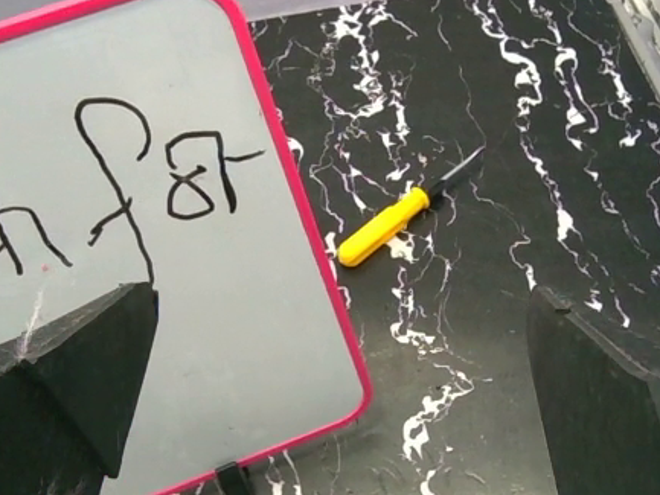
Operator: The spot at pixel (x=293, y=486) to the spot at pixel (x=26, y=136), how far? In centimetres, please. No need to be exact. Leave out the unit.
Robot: 26
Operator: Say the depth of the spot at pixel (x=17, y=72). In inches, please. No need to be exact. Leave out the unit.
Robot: 10
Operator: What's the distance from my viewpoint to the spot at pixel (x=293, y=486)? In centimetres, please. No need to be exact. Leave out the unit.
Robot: 42
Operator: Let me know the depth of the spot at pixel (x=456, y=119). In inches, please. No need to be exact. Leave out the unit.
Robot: 22
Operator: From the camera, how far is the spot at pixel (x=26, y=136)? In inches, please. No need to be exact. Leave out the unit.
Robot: 10
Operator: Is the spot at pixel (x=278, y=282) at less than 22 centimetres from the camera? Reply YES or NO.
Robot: NO.
